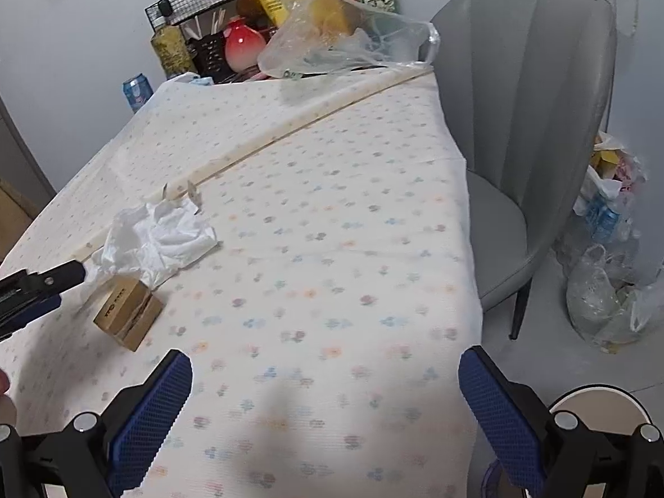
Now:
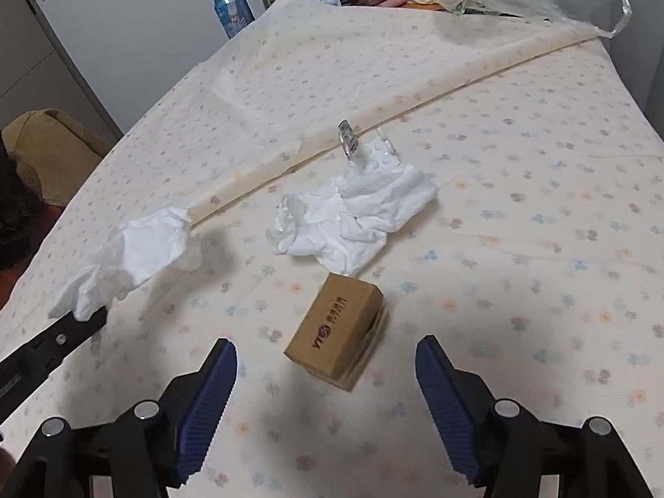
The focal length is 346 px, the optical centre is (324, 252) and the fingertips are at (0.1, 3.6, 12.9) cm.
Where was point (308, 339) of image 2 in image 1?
[103, 312]
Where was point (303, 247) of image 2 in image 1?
[125, 270]
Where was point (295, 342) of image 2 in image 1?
[98, 315]
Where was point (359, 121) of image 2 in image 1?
[181, 183]
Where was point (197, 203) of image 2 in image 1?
[78, 248]
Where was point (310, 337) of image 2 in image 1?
[104, 311]
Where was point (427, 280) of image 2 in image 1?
[189, 281]
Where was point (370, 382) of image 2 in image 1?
[145, 344]
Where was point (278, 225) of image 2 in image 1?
[108, 256]
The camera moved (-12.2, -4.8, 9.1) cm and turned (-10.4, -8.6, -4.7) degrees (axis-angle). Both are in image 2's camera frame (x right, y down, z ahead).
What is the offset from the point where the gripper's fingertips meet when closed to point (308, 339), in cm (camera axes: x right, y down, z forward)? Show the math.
Same point in image 1: (103, 312)
Lens distortion: too large to triangulate
Estimated depth ≈ 14.8 cm
Right of the camera = (x - centre x) * depth / focal length = (308 - 324) * 14.8 / 346 = -0.7 cm
Down from the camera = (y - centre y) * depth / focal length = (339 - 252) * 14.8 / 346 = 3.7 cm
Offset = (right, down, depth) - fingertips = (-0.7, 3.7, 14.8) - (0.1, 3.6, 12.9) = (-0.8, 0.1, 1.9) cm
Between the fingers? no
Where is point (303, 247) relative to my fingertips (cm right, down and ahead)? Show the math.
Same point in image 1: (125, 270)
Lens distortion: too large to triangulate
Estimated depth ≈ 19.5 cm
Right of the camera = (x - centre x) * depth / focal length = (303 - 324) * 19.5 / 346 = -1.2 cm
Down from the camera = (y - centre y) * depth / focal length = (247 - 252) * 19.5 / 346 = -0.3 cm
Offset = (right, down, depth) - fingertips = (-1.2, -0.3, 19.5) - (0.1, 3.6, 12.9) = (-1.3, -3.9, 6.6) cm
Between the fingers? no
